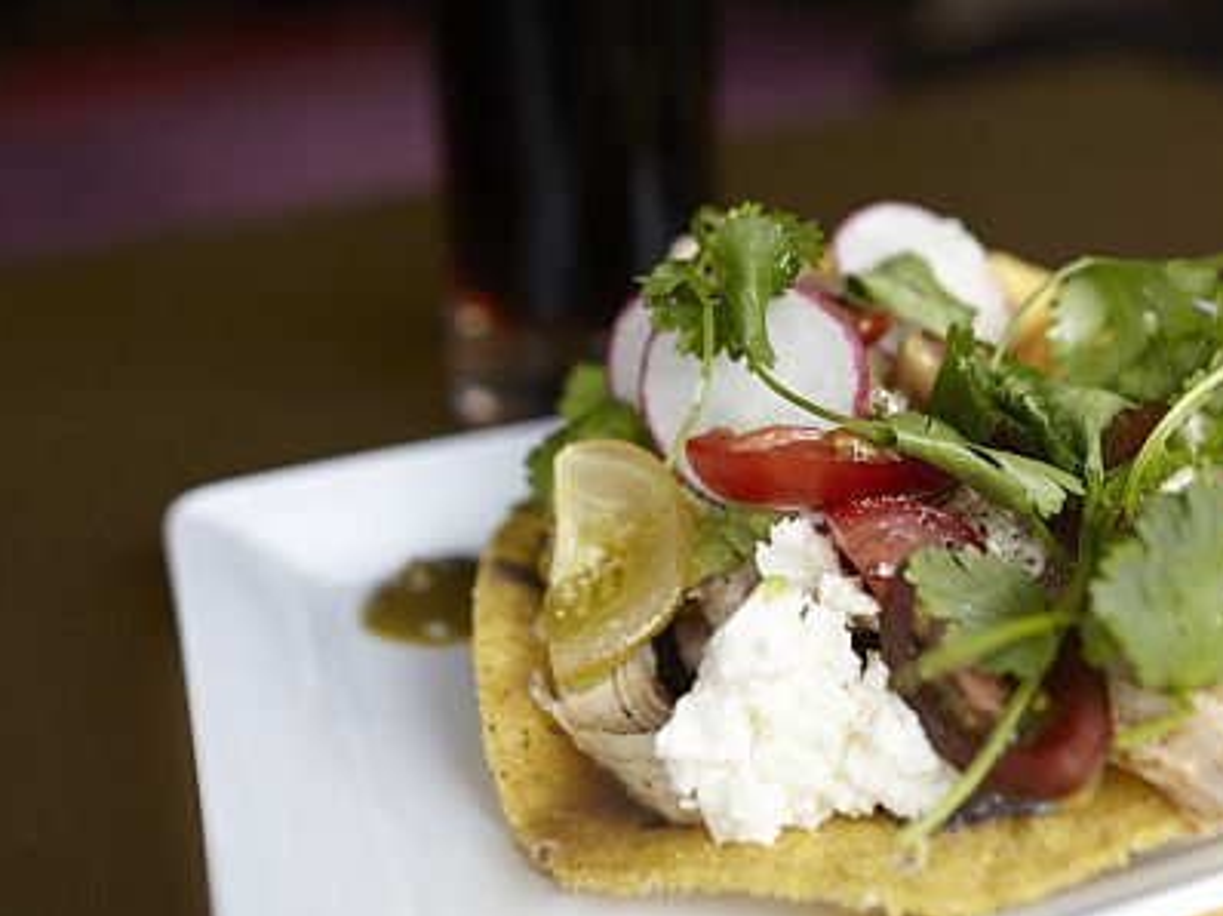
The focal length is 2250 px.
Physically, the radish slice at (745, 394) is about 3.5 cm in length.
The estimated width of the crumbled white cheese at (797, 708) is 4.1 cm.
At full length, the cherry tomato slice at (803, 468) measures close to 3.8 cm.
